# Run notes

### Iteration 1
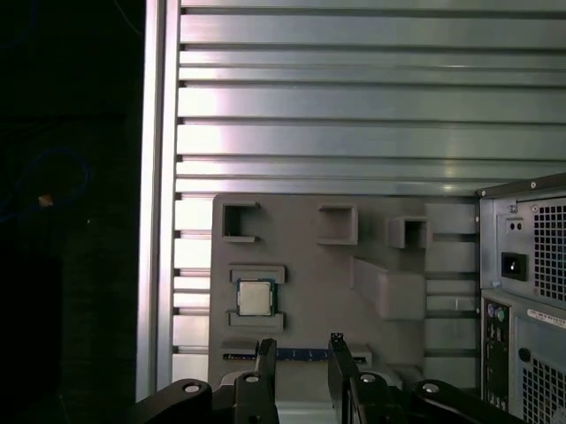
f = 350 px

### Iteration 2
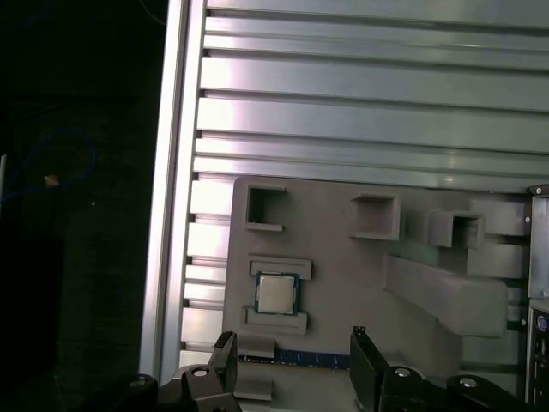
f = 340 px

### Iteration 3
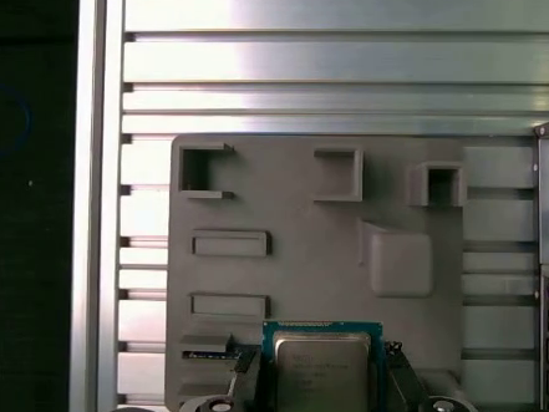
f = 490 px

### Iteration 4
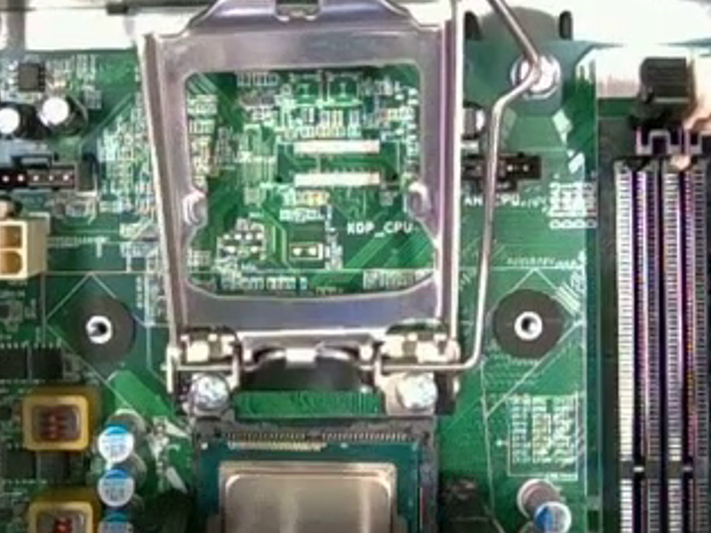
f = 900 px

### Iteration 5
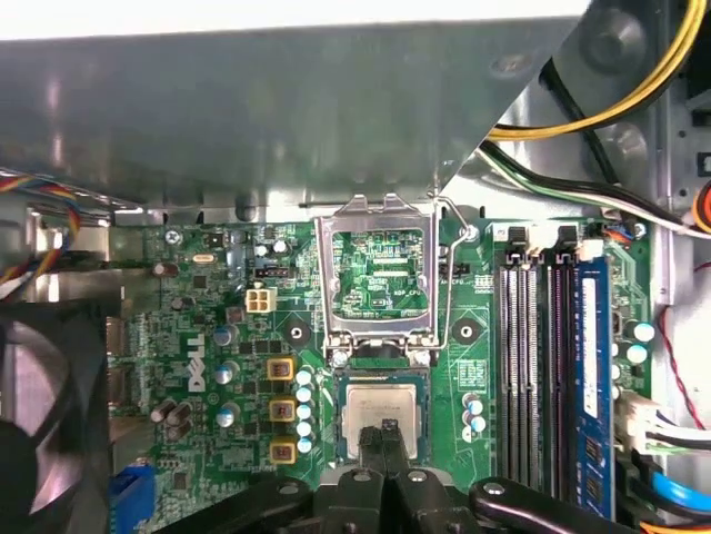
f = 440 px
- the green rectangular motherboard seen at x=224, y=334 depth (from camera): 7 inches
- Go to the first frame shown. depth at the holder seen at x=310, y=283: 14 inches
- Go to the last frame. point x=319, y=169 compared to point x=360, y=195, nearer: point x=319, y=169
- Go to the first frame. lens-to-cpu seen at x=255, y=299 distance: 13 inches
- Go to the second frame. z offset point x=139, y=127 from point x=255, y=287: 35 inches
